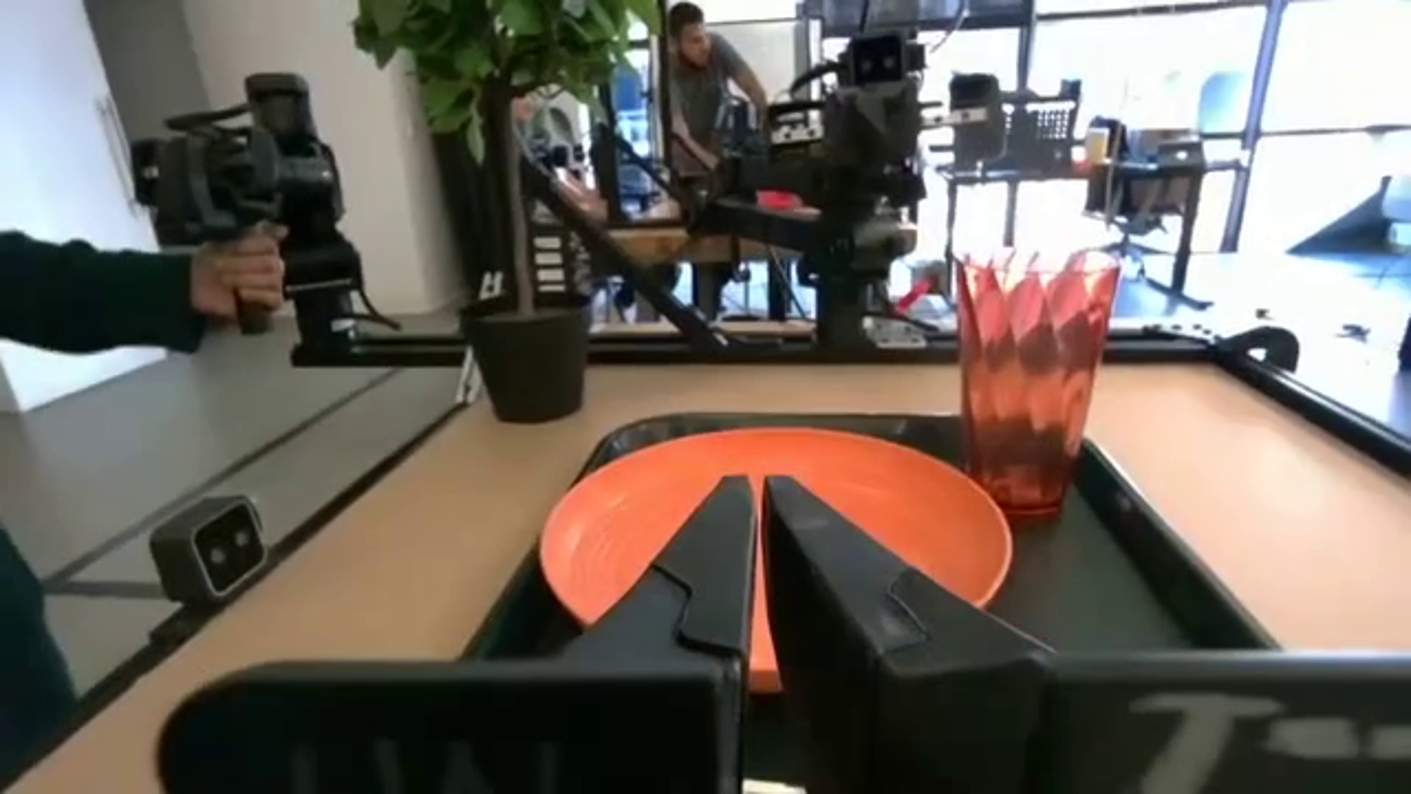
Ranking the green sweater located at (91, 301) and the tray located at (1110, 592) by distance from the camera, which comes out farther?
green sweater
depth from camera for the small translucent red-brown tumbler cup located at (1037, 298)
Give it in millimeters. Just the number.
411
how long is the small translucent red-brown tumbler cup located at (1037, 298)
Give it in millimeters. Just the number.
163
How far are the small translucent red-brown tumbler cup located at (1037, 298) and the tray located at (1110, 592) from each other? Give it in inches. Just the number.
6.5
